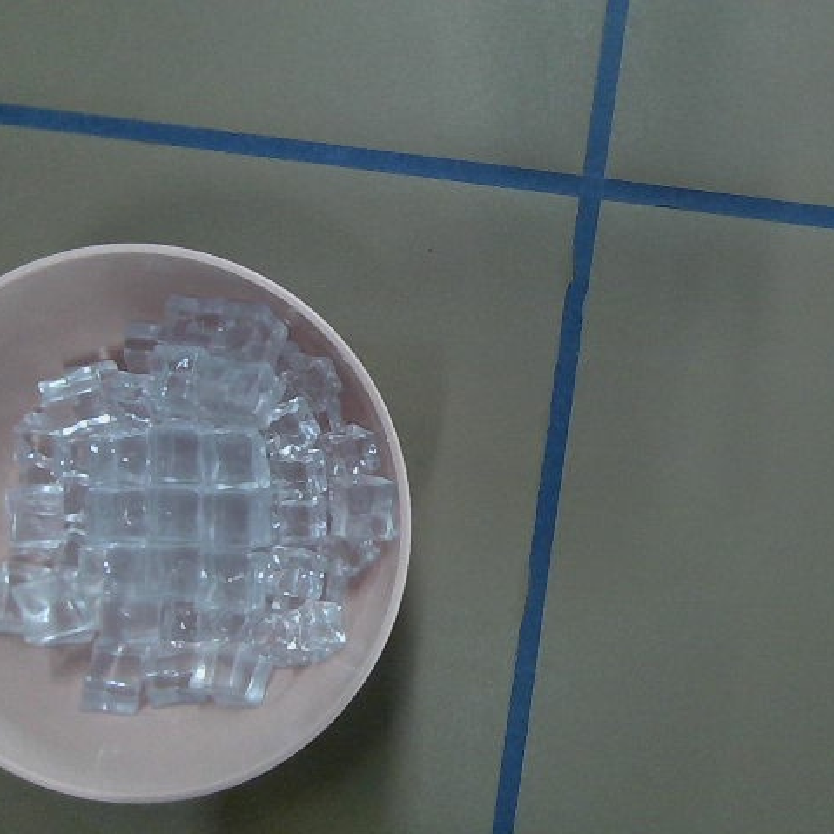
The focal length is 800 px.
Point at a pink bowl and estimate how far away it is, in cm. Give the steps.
Pixel: (7, 695)
Opposite edges: (173, 248), (173, 798)
Span in pixels = 798 - 248 = 550 px
Physical span ≈ 19.8 cm
Distance = focal length * physical span / span in pixels = 800 * 19.8 / 550 = 28.8 cm
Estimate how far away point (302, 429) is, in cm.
33.1
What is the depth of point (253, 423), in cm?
32.6
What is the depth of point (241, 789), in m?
0.386
